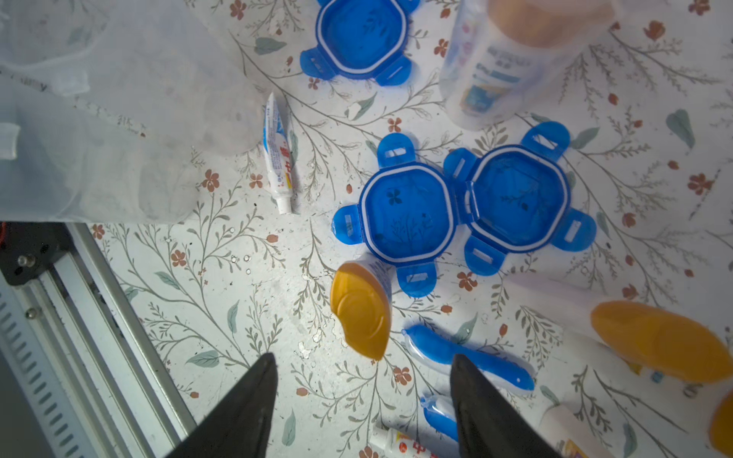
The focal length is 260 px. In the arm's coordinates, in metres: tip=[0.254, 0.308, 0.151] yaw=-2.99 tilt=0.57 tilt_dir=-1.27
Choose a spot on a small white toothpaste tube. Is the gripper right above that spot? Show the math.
Small white toothpaste tube: pixel (276, 140)
Spot straight below the gripper: (368, 352)
Offset right in the image ≈ -0.094 m
Offset up in the image ≈ 0.135 m
Image right, in the arm's axes = (cos(yaw), sin(yaw)) = (cos(-2.99), sin(-2.99)) = (-0.989, -0.151)
Image up, in the arm's axes = (-sin(yaw), cos(yaw)) = (0.151, -0.989)
Move = offset right · image right + offset up · image up = -0.094 · (-0.989, -0.151) + 0.135 · (0.151, -0.989) = (0.113, -0.119) m
New position = tip + move = (0.254, 0.308) + (0.113, -0.119) = (0.367, 0.189) m
Length of the move = √(0.113² + (-0.119)²) = 0.164 m
Lined up (within 0.02 m)? 0.164 ≥ 0.02, so no
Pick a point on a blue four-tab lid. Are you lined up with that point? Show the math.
Blue four-tab lid: pixel (360, 29)
Spot straight below the gripper: (368, 352)
Offset right in the image ≈ -0.018 m
Offset up in the image ≈ 0.237 m
Image right, in the arm's axes = (cos(yaw), sin(yaw)) = (cos(-2.99), sin(-2.99)) = (-0.989, -0.151)
Image up, in the arm's axes = (-sin(yaw), cos(yaw)) = (0.151, -0.989)
Move = offset right · image right + offset up · image up = -0.018 · (-0.989, -0.151) + 0.237 · (0.151, -0.989) = (0.054, -0.232) m
New position = tip + move = (0.254, 0.308) + (0.054, -0.232) = (0.308, 0.076) m
Length of the move = √(0.054² + (-0.232)²) = 0.238 m
Lined up (within 0.02 m)? 0.238 ≥ 0.02, so no
